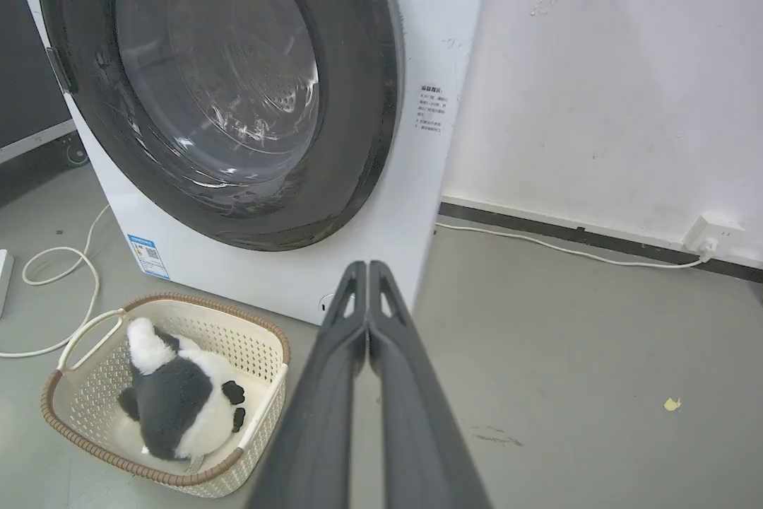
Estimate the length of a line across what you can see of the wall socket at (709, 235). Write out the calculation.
True span ≈ 11.8 cm
Edge pixels: (689, 229), (736, 243)
Apparent span = √((736 - 689)² + (243 - 229)²) = 49 px
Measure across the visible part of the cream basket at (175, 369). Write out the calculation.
True span ≈ 25.4 cm
Edge pixels: (130, 473), (206, 300)
Apparent span = √((206 - 130)² + (473 - 300)²) = 189 px
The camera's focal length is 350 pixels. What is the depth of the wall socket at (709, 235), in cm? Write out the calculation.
Distance = focal length · true span / apparent span = 350 · 11.8 / 49 = 84.3 cm
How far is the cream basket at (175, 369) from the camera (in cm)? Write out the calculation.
Distance = focal length · true span / apparent span = 350 · 25.4 / 189 = 47.0 cm
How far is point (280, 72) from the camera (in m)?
0.45
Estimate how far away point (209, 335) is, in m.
0.60
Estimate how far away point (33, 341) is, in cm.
66.0
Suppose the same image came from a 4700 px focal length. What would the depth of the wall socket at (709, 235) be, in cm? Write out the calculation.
Distance = focal length · true span / apparent span = 4700 · 11.8 / 49 = 1131.8 cm
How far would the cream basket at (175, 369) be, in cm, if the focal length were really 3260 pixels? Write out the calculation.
Distance = focal length · true span / apparent span = 3260 · 25.4 / 189 = 438.1 cm
